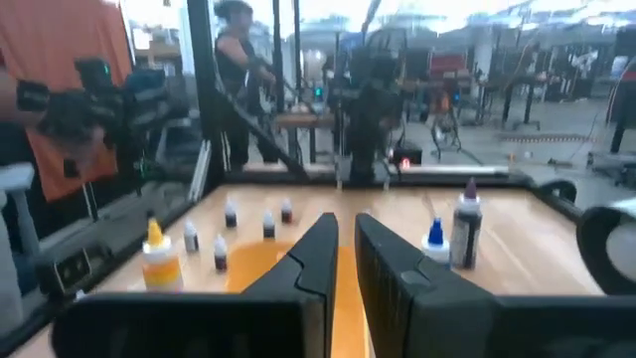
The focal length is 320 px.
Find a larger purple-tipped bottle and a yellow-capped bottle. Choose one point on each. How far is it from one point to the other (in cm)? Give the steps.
Larger purple-tipped bottle: at (467, 218), depth ≈ 41.6 cm
Yellow-capped bottle: at (162, 268), depth ≈ 32.0 cm
Gap in the image plane ≈ 35.0 cm
Depth gap = 41.6 - 32.0 = 9.6 cm
Total distance = sqrt(gap in the image plane^2 + depth gap^2) = sqrt(35.0^2 + 9.6^2) = 36.3 cm
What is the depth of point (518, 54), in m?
3.851
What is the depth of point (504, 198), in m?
0.680
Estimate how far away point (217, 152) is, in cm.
79.3
